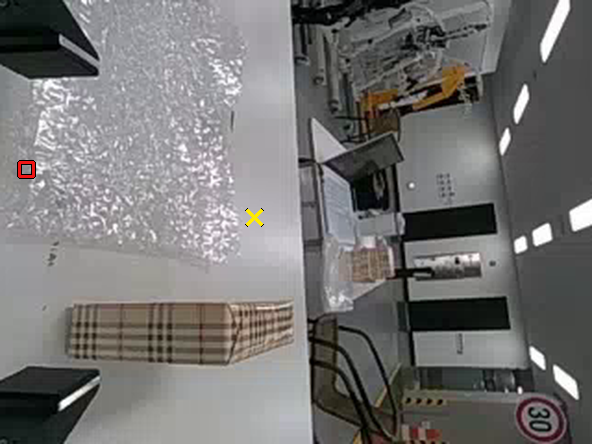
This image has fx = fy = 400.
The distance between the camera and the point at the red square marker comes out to 217 mm.
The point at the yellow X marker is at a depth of 512 mm.
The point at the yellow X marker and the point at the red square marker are 310 mm apart.
